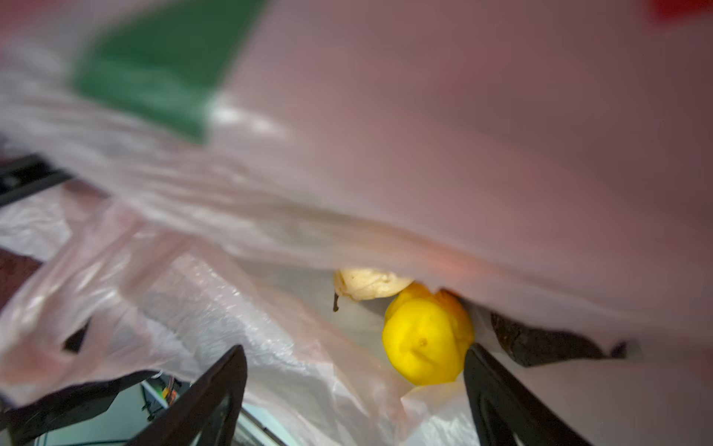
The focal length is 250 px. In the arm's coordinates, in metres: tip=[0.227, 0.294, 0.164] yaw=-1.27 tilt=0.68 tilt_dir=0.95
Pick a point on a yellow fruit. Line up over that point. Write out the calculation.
Yellow fruit: at (427, 335)
Spot straight below the gripper: (404, 301)
Offset right in the image: about 0.014 m
Offset up in the image: about -0.018 m
Image right, in the arm's axes = (cos(yaw), sin(yaw)) = (cos(-1.27), sin(-1.27)) = (0.296, -0.955)
Image up, in the arm's axes = (-sin(yaw), cos(yaw)) = (0.955, 0.296)
Move = offset right * image right + offset up * image up = 0.014 * (0.296, -0.955) + (-0.018) * (0.955, 0.296) = (-0.013, -0.019) m
New position = tip + move = (0.227, 0.294) + (-0.013, -0.019) = (0.214, 0.275) m
Length of the move = sqrt((-0.013)^2 + (-0.019)^2) = 0.023 m
Lined up already (within 0.02 m)? 0.023 >= 0.02, so no
